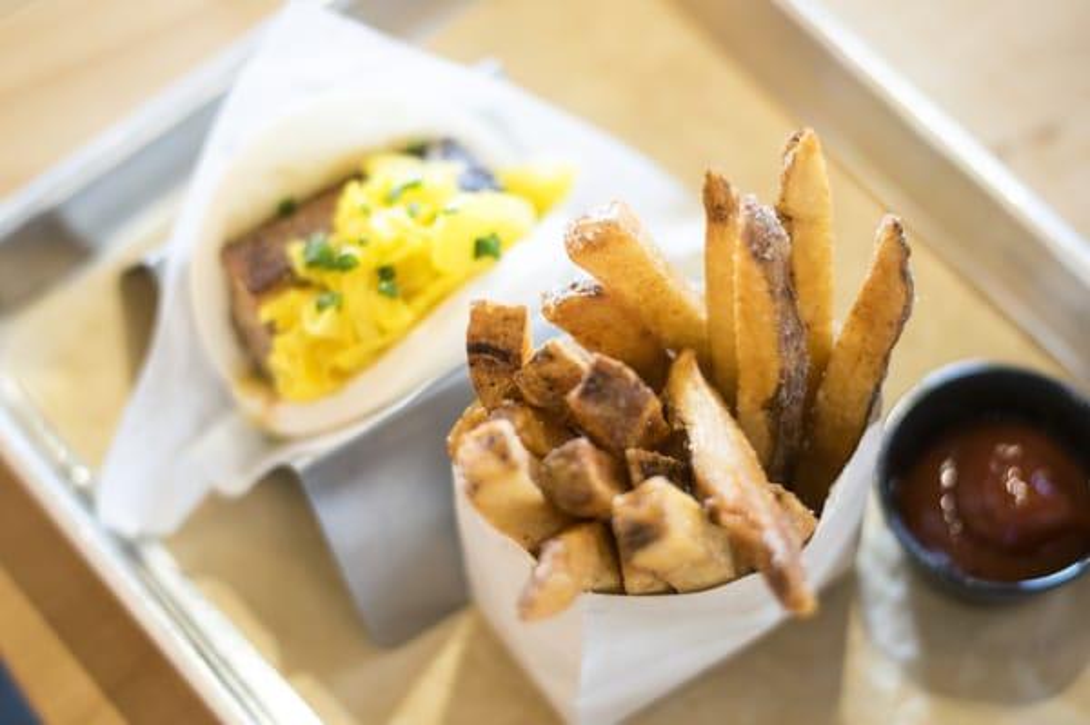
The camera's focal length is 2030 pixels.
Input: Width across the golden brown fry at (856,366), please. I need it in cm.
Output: 1.2 cm
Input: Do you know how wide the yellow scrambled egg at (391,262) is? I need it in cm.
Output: 3.7 cm
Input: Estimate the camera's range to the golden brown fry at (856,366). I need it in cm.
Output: 42.4 cm
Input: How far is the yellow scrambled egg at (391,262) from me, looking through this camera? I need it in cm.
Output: 50.5 cm
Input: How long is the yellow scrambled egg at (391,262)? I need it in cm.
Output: 8.9 cm
